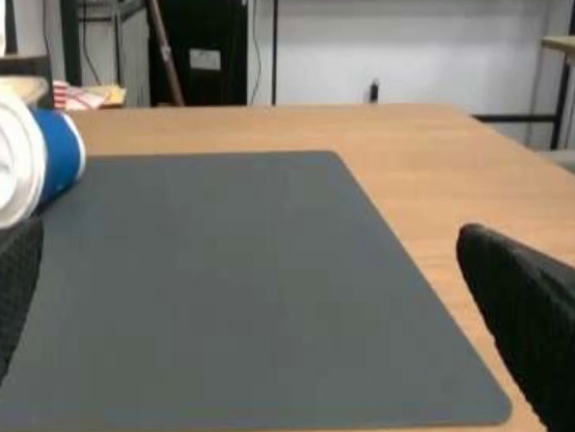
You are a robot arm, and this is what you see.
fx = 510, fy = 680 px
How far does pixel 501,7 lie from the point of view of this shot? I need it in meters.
approx. 3.059 m
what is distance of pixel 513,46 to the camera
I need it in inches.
approx. 123.2 in
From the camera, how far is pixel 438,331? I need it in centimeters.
approx. 30.8 cm
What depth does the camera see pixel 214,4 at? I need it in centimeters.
approx. 266.7 cm
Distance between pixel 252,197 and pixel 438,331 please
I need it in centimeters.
approx. 21.1 cm
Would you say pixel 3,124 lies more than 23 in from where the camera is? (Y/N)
N
